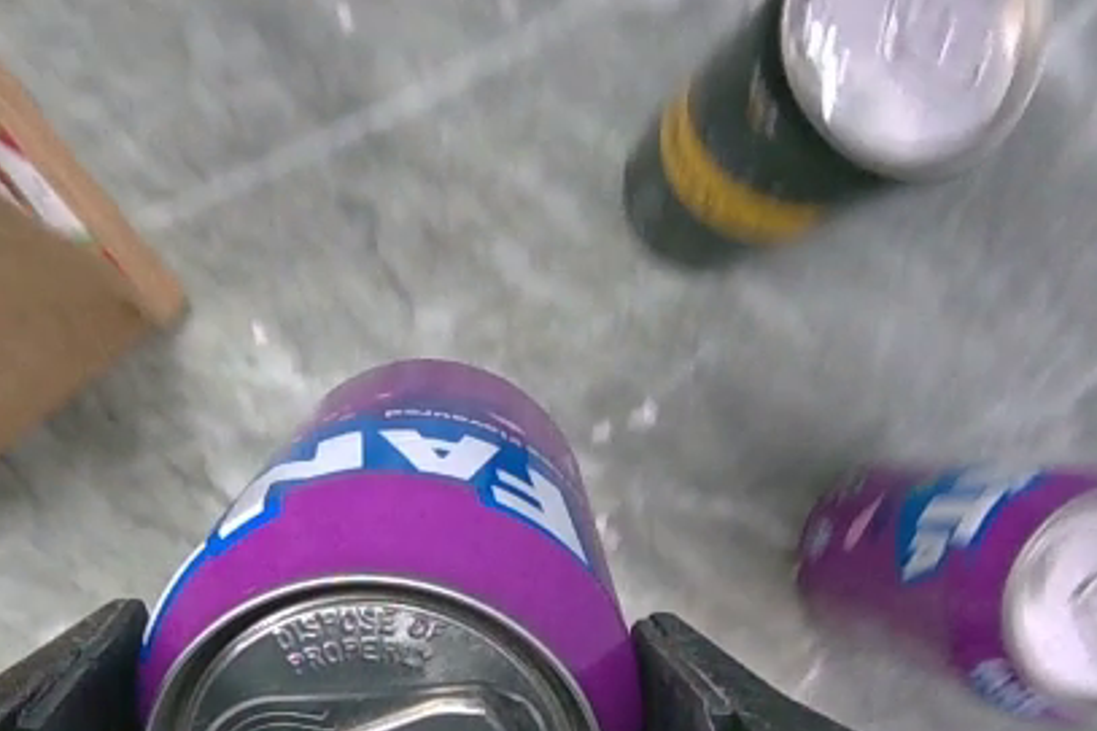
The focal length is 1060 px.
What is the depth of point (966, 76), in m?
0.214
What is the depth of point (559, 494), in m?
0.154
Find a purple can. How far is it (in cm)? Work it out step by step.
Pixel: (394, 697)
Endpoints: (141, 673), (634, 673)
Apparent span = 634 − 141 = 493 px
Actual span ≈ 5.8 cm
Distance = focal length × actual span / apparent span = 1060 × 5.8 / 493 = 12.5 cm
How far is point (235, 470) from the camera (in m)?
0.351
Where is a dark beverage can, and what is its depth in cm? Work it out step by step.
Pixel: (885, 63)
Endpoints: (753, 19), (938, 177)
Apparent span = √((938 − 753)² + (177 − 19)²) = 243 px
Actual span ≈ 5.0 cm
Distance = focal length × actual span / apparent span = 1060 × 5.0 / 243 = 21.8 cm
